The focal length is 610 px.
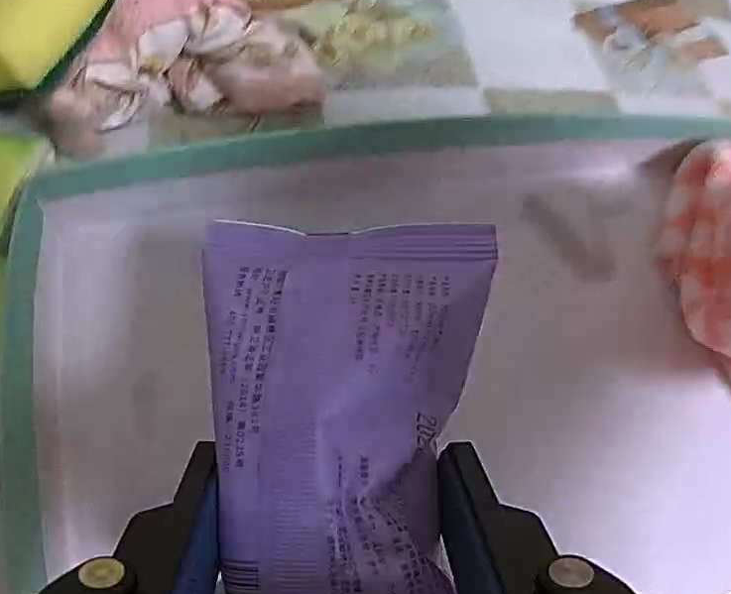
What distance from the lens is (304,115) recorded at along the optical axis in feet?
0.734

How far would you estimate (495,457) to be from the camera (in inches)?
6.92

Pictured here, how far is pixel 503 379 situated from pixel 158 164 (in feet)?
0.415

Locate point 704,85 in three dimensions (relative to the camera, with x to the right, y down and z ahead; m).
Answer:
(0.175, -0.108, 0.264)

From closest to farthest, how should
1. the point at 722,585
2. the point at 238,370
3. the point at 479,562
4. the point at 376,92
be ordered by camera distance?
the point at 479,562, the point at 238,370, the point at 722,585, the point at 376,92

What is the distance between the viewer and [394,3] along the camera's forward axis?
0.842ft

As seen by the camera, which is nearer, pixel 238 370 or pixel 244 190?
pixel 238 370

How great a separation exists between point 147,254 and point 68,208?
0.100 ft

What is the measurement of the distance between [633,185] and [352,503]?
0.605 ft

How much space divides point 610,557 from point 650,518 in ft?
0.064

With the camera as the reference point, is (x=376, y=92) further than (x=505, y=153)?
Yes

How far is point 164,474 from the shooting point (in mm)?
163

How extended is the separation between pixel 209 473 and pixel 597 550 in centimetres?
12.8

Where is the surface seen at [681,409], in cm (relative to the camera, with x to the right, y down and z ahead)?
(11.0, 3.8, 18.9)

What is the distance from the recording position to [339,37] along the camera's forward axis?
244 mm

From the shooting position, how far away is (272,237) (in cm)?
12.6

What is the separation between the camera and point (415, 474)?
10.7 cm

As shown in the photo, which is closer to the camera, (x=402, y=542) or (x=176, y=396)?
(x=402, y=542)

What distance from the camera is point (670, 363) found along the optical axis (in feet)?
0.640

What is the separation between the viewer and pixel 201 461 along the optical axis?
0.104 m

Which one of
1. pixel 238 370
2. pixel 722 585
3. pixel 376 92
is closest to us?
pixel 238 370

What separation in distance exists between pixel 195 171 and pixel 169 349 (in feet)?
0.185

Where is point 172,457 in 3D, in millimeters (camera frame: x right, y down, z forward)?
(-55, 46, 165)
